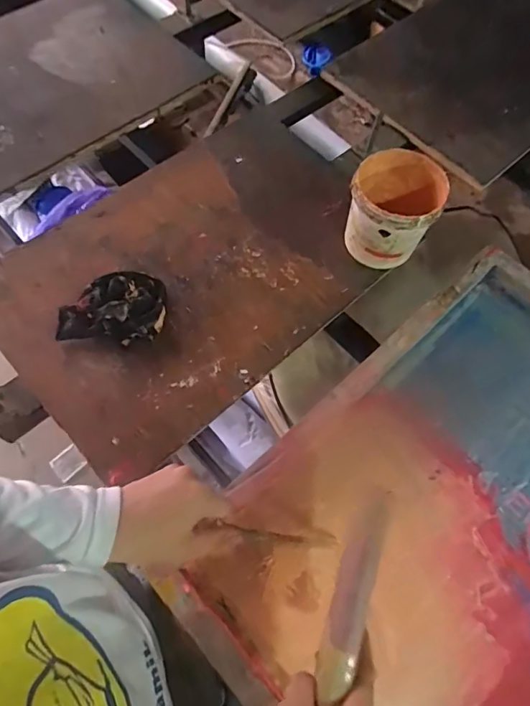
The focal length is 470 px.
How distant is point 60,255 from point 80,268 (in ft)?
0.138

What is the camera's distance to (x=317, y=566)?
539 millimetres

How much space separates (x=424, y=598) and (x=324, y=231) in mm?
533

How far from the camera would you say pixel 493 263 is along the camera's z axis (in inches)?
28.15

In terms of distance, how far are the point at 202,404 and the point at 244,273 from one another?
0.218 m

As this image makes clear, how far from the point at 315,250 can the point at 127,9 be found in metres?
0.734

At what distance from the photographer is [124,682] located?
0.372m

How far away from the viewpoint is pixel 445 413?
63.6 cm

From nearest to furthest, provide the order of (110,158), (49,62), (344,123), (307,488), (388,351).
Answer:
(307,488)
(388,351)
(49,62)
(110,158)
(344,123)

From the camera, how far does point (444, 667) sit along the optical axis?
20.21 inches

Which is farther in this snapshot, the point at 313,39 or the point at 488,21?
the point at 313,39

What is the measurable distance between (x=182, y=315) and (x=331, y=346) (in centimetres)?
64.5

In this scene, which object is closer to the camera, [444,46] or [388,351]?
[388,351]

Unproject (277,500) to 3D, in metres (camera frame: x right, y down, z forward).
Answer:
(0.015, 0.175, 0.561)

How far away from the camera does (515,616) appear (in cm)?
53.3

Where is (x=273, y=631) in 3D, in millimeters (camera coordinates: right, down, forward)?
(9, 305, 518)

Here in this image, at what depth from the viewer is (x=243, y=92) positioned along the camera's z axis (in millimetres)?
2134

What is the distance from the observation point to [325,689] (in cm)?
36.5

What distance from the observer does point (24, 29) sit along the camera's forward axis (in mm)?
969

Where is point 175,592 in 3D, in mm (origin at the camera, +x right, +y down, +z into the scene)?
(-93, 250, 492)

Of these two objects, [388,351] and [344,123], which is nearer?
[388,351]

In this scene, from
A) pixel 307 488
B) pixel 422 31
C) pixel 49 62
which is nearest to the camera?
pixel 307 488

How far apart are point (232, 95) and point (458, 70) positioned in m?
1.358
